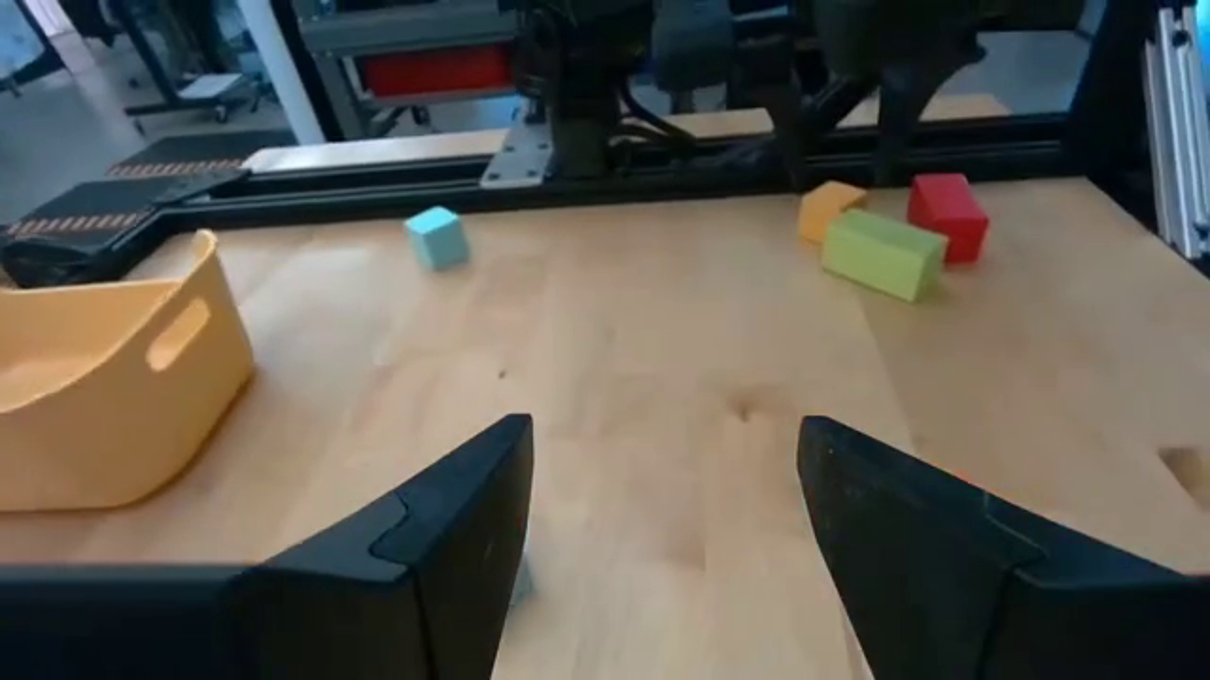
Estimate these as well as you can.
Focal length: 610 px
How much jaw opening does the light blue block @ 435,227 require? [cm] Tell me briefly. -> To grasp the light blue block @ 435,227, the gripper must open about 3.3 centimeters.
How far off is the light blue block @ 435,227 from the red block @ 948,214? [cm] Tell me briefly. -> The red block @ 948,214 and the light blue block @ 435,227 sit about 32.2 centimeters from each other.
